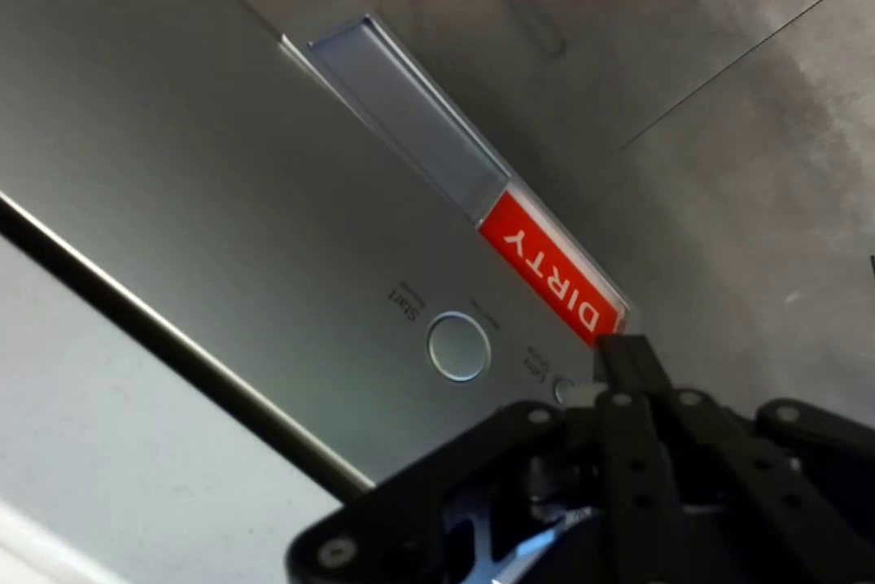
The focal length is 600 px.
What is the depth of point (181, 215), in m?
0.149
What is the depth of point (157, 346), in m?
0.138
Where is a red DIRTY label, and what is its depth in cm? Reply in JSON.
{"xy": [554, 268], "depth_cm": 24.5}
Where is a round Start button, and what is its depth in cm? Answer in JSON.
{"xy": [457, 346], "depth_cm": 18.4}
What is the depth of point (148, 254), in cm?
14.2
